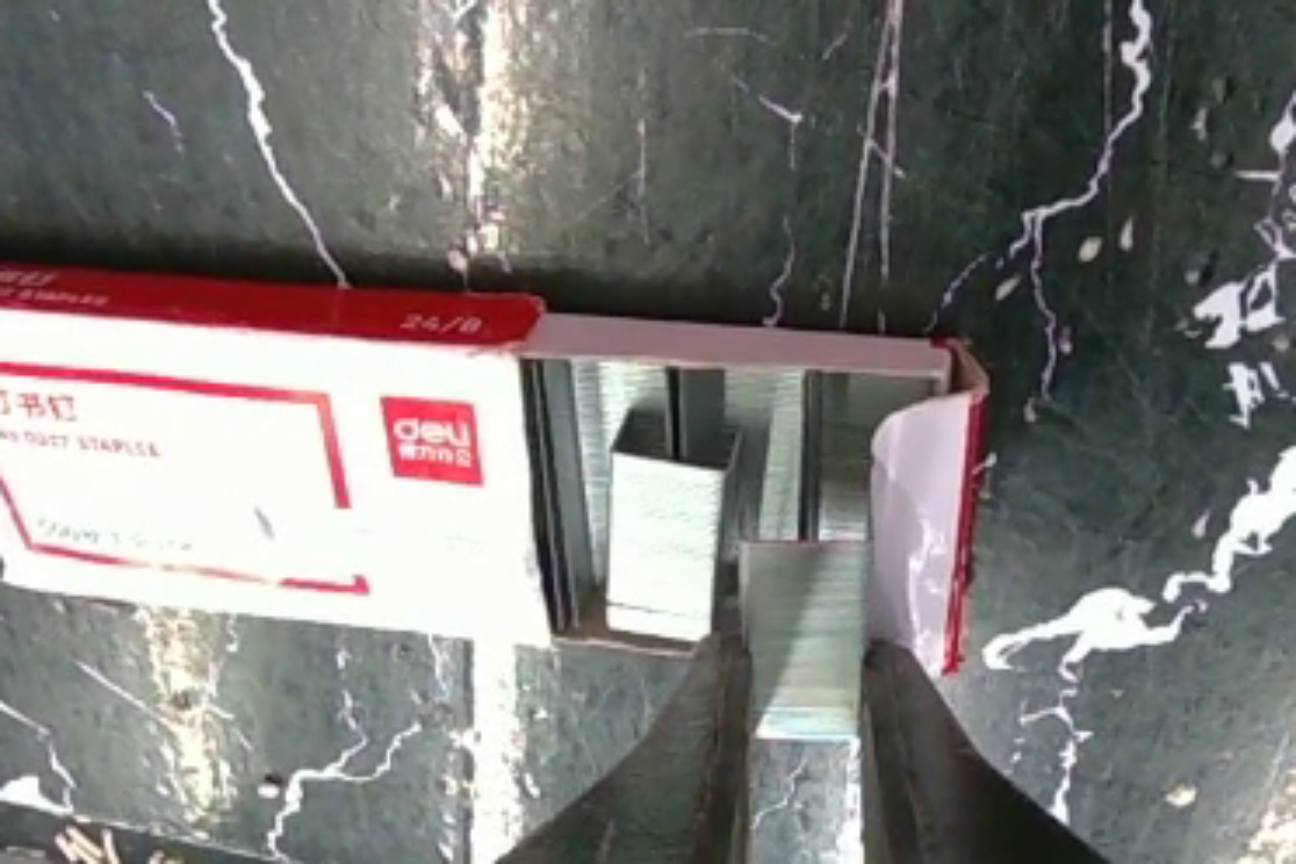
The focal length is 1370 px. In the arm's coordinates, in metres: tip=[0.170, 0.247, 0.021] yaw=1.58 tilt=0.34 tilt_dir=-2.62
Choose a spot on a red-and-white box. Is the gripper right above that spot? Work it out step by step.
Red-and-white box: at (158, 440)
Where the gripper would land: (816, 687)
Offset right in the image ~ -0.071 m
Offset up in the image ~ 0.026 m
Image right, in the arm's axes = (cos(yaw), sin(yaw)) = (cos(1.58), sin(1.58)) = (-0.009, 1.000)
Image up, in the arm's axes = (-sin(yaw), cos(yaw)) = (-1.000, -0.009)
Move = offset right * image right + offset up * image up = -0.071 * (-0.009, 1.000) + 0.026 * (-1.000, -0.009) = (-0.025, -0.071) m
New position = tip + move = (0.170, 0.247) + (-0.025, -0.071) = (0.145, 0.176) m
Distance to move = sqrt((-0.025)**2 + (-0.071)**2) = 0.075 m
Lined up (within 0.02 m)? 0.075 >= 0.02, so no
